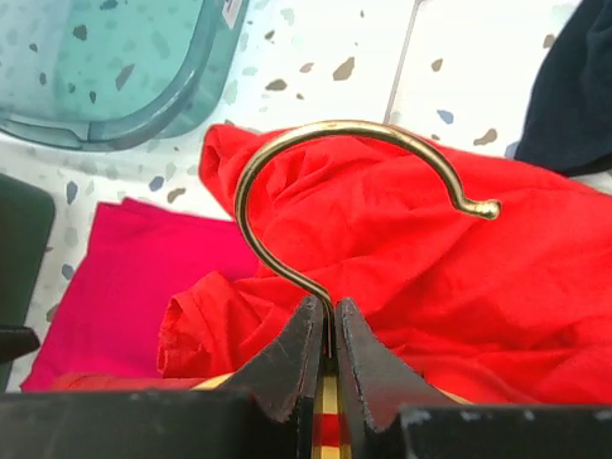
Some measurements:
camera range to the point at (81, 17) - 20in
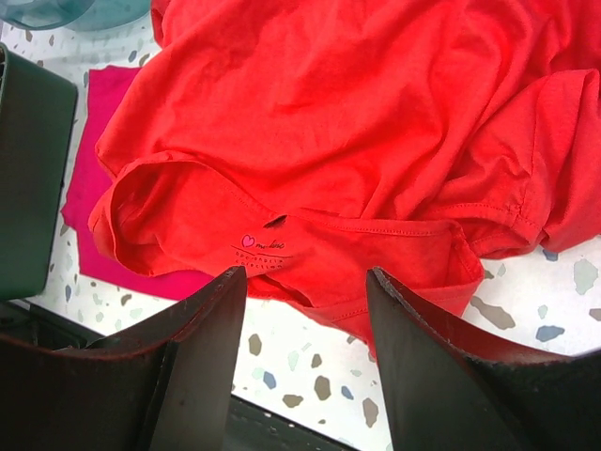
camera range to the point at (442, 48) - 9in
